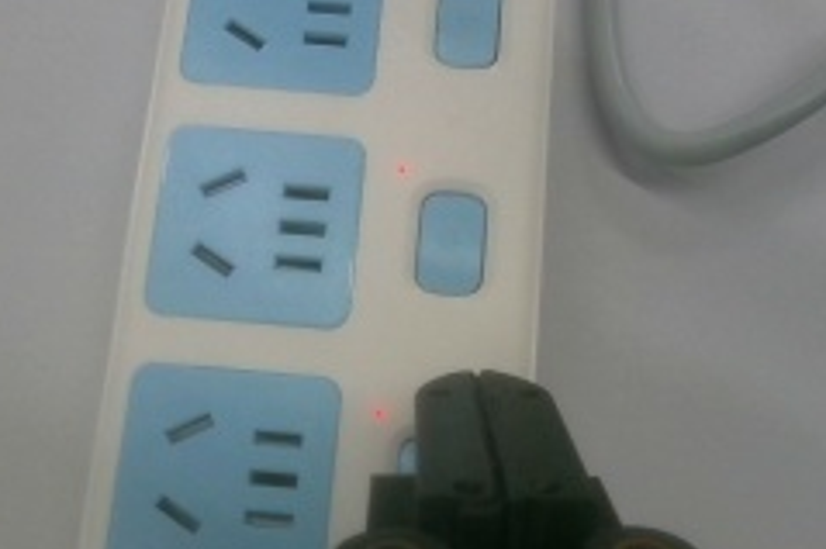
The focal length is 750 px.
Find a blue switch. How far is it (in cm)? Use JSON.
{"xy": [454, 212], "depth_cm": 12.8}
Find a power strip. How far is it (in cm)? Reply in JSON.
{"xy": [336, 229], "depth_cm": 12.7}
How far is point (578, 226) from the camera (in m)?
0.158
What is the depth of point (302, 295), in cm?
12.5
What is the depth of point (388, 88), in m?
0.132
